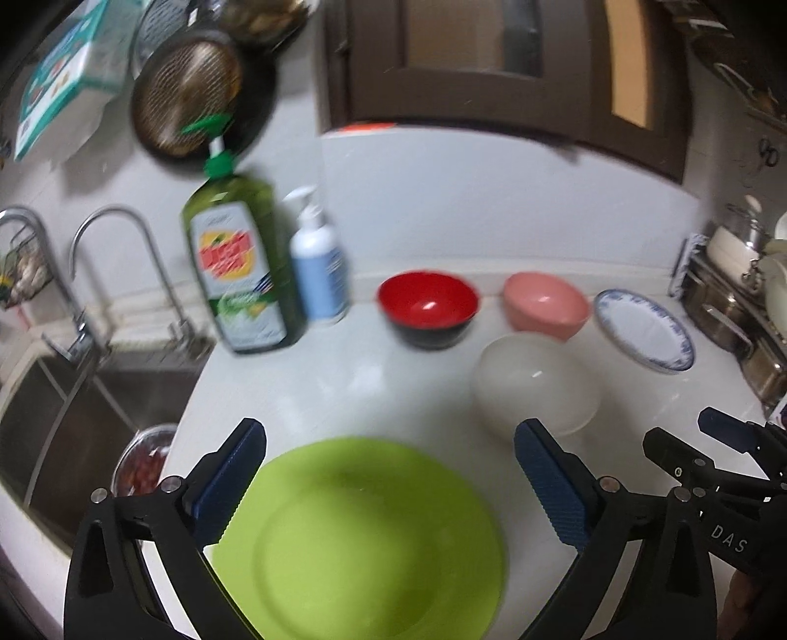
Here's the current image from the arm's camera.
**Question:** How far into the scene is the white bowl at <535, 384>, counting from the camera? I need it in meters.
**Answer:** Its depth is about 0.296 m.

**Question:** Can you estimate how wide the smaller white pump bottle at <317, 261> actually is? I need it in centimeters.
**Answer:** 6.0 cm wide.

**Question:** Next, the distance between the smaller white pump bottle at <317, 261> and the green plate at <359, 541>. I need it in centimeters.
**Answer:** Around 27.9 cm.

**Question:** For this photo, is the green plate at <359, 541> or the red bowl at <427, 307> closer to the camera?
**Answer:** The green plate is the nearer one.

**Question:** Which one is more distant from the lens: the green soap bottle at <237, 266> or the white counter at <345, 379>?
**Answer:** The white counter is more distant.

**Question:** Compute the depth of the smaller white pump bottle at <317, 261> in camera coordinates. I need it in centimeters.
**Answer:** Roughly 32.6 cm from the viewpoint.

